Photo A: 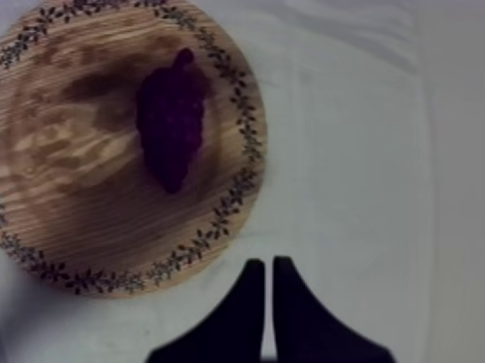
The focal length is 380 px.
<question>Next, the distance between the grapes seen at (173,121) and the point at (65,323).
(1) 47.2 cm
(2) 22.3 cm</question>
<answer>2</answer>
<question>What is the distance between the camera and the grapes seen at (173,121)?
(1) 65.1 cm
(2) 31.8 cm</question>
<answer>2</answer>
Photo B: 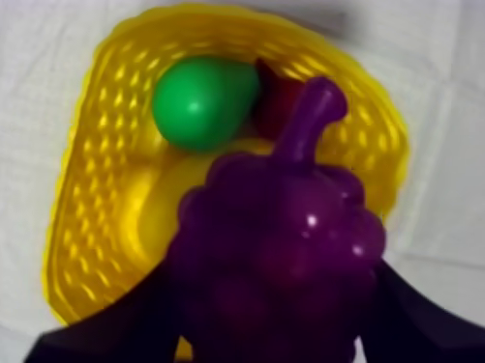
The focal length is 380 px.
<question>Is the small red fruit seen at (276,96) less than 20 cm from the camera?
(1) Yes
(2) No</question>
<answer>2</answer>
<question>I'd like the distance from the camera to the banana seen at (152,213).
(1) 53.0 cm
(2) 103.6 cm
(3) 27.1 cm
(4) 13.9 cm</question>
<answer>3</answer>
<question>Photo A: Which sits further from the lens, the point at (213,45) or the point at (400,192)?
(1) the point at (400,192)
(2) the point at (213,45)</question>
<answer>1</answer>
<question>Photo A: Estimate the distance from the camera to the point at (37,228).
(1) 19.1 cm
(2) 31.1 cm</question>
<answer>2</answer>
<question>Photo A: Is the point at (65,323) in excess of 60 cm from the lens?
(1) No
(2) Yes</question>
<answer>1</answer>
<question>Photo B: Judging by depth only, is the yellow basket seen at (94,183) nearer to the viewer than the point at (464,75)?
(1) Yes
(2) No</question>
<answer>1</answer>
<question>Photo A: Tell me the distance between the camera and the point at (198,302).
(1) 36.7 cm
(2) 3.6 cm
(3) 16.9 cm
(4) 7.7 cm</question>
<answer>1</answer>
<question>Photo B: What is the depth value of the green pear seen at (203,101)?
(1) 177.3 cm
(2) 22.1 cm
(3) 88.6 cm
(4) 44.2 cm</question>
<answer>2</answer>
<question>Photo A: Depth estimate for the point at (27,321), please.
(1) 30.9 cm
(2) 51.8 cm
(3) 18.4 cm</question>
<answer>1</answer>
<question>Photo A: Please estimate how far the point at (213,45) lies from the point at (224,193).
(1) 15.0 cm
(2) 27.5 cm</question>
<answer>1</answer>
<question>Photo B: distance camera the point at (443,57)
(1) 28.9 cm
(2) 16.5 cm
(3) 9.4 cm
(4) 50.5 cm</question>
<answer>1</answer>
